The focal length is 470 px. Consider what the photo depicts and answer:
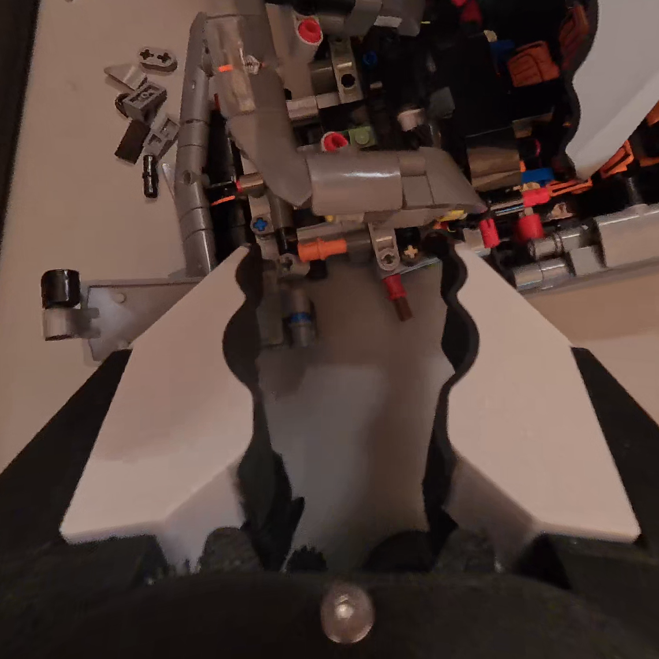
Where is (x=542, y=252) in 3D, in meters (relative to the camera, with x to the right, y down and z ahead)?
(0.065, -0.024, 0.137)

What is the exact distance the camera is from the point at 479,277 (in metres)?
0.11

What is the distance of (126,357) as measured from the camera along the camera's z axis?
91 mm

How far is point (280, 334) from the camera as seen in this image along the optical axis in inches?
5.98

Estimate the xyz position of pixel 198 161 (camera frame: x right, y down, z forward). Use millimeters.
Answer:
(-46, -60, 160)

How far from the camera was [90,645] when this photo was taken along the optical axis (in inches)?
2.01

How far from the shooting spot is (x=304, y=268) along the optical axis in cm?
15.3

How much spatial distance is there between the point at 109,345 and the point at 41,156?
0.347ft

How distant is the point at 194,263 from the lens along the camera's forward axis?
15.7cm

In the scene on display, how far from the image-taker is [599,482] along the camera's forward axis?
0.07 m

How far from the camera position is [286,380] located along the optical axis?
0.576ft

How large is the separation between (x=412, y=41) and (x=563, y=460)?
12.8 cm

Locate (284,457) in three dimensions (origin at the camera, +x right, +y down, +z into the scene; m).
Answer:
(-0.016, 0.045, 0.174)

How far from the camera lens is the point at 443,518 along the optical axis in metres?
0.17
